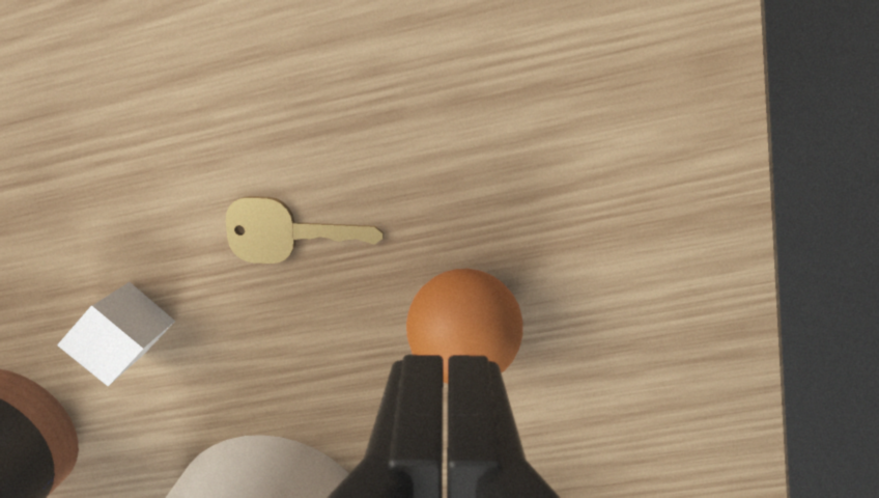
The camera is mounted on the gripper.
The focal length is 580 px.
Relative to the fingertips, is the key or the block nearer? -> the key
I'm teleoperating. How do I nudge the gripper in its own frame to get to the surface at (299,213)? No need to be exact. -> left 5 cm / up 0 cm / forward 11 cm
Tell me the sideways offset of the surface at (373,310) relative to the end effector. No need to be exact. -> left 3 cm
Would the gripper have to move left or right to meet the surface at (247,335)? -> left
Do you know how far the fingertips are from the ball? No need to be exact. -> about 7 cm
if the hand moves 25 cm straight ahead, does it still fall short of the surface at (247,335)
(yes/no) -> no
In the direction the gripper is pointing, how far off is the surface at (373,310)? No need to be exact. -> about 11 cm
